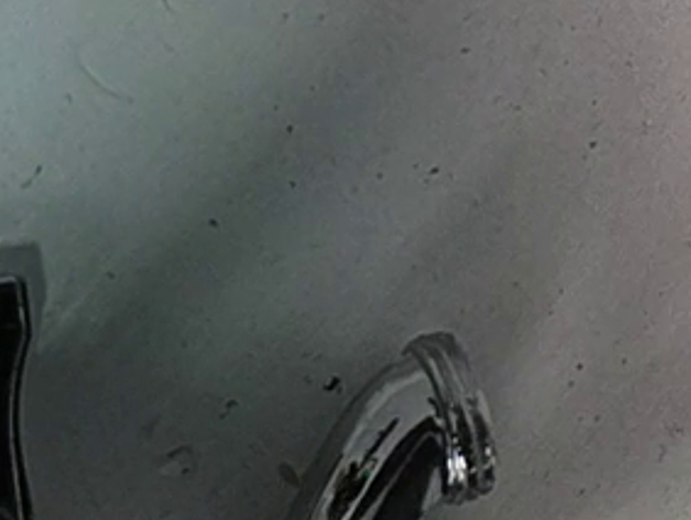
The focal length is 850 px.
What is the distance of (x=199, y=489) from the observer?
0.334ft

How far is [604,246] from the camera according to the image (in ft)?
0.356

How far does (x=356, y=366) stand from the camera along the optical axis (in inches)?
4.09

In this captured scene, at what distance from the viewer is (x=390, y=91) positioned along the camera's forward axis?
10.1 centimetres

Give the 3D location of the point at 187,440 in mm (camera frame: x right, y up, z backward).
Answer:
(-19, -22, -101)

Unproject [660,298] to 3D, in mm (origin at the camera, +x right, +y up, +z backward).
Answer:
(43, -5, -111)

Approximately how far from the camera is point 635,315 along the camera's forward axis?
0.364 feet

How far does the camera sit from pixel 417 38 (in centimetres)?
10.0

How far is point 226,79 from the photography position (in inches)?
3.80

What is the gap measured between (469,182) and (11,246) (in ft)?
0.184

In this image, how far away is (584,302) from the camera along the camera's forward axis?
0.357 feet

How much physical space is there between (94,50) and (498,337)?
0.200ft

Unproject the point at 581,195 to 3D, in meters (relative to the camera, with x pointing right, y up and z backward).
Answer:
(0.031, 0.008, -0.107)

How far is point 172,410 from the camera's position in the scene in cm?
10.0

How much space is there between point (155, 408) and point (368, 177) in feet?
0.124

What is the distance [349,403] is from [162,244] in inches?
1.19

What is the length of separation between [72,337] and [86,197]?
17 mm

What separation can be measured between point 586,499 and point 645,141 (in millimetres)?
49
